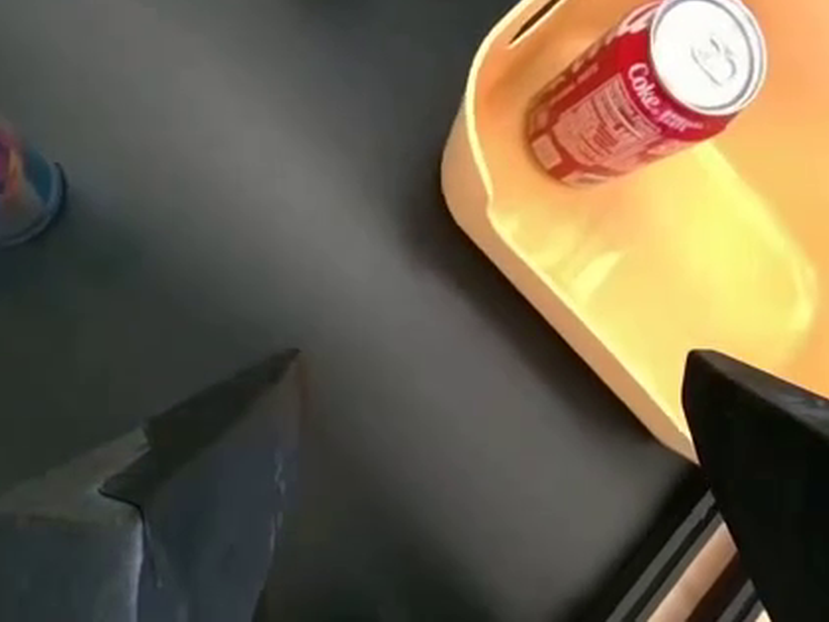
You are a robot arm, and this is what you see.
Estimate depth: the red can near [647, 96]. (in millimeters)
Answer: 261 millimeters, roughly.
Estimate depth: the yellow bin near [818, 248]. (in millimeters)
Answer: 387 millimeters, roughly.
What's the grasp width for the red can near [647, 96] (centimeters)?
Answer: Somewhere near 5.8 centimeters.
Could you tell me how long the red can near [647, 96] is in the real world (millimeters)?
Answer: Estimated 121 millimeters.
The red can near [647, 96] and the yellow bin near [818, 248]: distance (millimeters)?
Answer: Around 200 millimeters, point to point.
